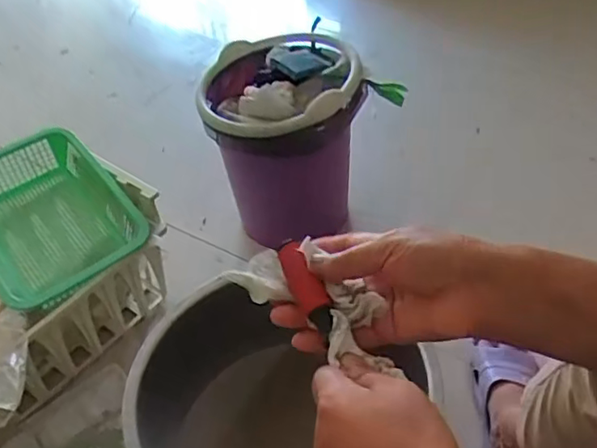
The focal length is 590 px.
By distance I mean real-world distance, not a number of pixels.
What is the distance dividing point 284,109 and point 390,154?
40.7 centimetres

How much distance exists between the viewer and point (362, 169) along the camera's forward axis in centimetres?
132.3

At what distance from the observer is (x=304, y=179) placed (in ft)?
3.276

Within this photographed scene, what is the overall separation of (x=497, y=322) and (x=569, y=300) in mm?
40

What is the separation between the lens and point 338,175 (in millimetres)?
1016

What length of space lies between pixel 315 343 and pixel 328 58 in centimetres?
76.3

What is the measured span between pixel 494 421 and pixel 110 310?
0.589 m

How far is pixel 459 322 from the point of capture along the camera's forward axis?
0.347 meters

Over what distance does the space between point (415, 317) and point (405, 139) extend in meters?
0.864

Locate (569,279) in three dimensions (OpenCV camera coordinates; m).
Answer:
(0.151, 0.031, 0.327)

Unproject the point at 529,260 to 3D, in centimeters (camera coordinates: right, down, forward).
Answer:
(13.1, 2.1, 33.2)

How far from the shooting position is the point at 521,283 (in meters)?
0.331

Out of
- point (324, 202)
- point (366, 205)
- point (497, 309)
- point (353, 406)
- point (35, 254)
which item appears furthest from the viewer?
point (366, 205)

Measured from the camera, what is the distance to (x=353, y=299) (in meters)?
0.381

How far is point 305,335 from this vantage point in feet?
1.290

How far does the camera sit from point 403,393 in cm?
30.1

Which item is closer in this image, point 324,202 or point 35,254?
point 35,254

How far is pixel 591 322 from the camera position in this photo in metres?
0.326

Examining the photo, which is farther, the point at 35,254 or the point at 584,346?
the point at 35,254

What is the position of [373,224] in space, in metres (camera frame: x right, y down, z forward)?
(0.203, 0.001, 1.588)

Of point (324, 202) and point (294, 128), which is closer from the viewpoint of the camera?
point (294, 128)

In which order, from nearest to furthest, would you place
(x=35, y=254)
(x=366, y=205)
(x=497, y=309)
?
(x=497, y=309), (x=35, y=254), (x=366, y=205)

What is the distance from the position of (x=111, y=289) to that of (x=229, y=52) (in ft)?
1.560
